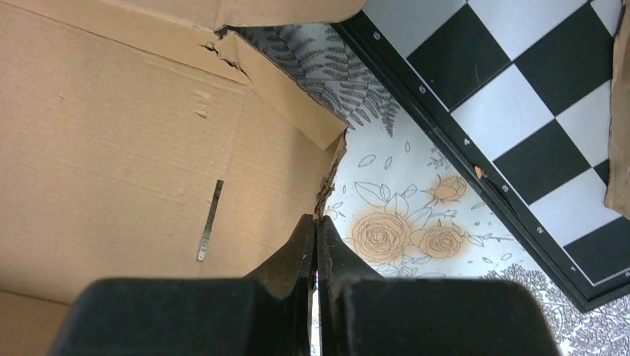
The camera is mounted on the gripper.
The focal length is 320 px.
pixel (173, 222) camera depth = 207 mm.
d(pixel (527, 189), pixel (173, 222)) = 212 mm.
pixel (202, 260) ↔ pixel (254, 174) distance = 71 mm.
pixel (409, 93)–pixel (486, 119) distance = 42 mm.
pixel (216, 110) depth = 186 mm.
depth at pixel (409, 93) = 164 mm.
